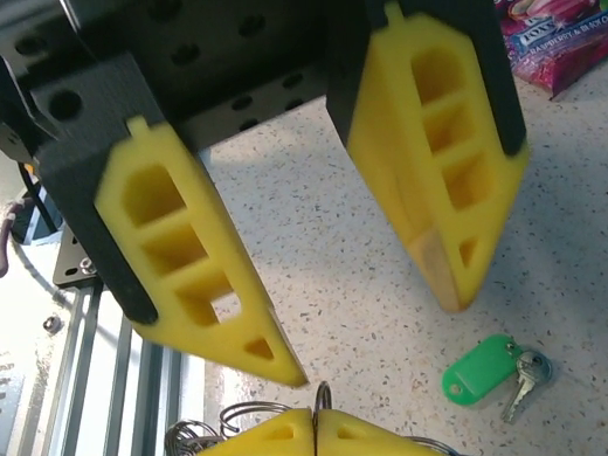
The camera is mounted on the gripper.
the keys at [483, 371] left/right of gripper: Right.
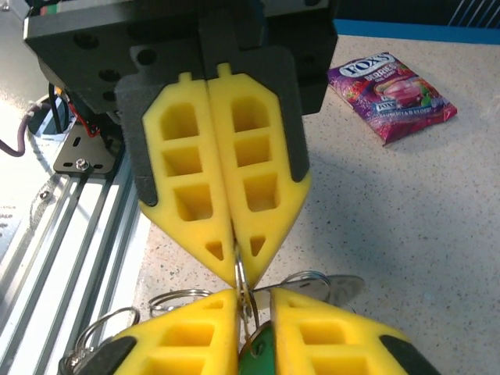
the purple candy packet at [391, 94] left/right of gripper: Right.
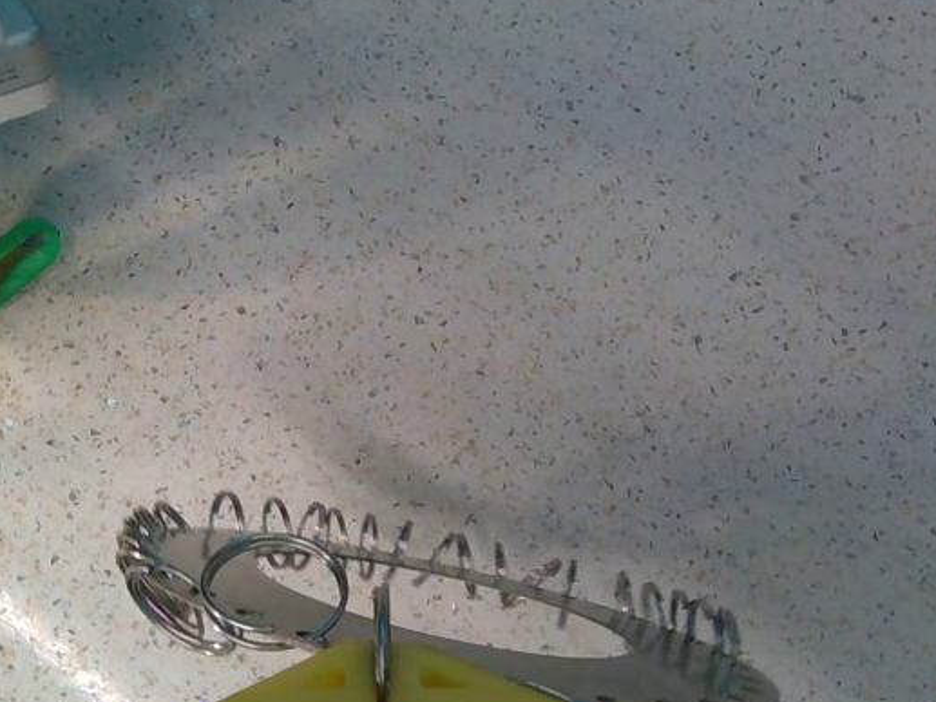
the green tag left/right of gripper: Left.
